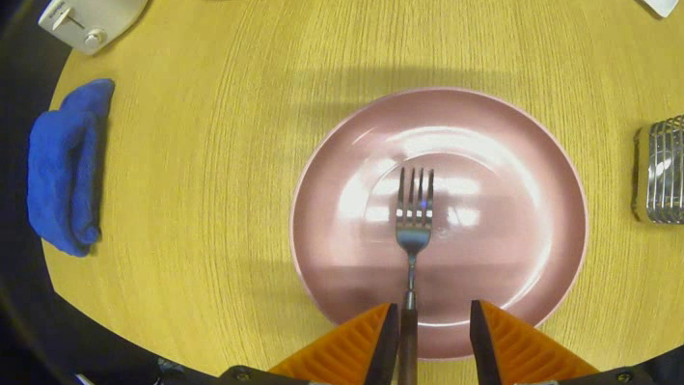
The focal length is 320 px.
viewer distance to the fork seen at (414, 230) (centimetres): 20.9
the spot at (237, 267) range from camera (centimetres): 23.8
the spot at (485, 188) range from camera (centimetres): 20.2
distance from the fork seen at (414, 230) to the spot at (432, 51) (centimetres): 16.2
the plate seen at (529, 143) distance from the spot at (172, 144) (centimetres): 29.5
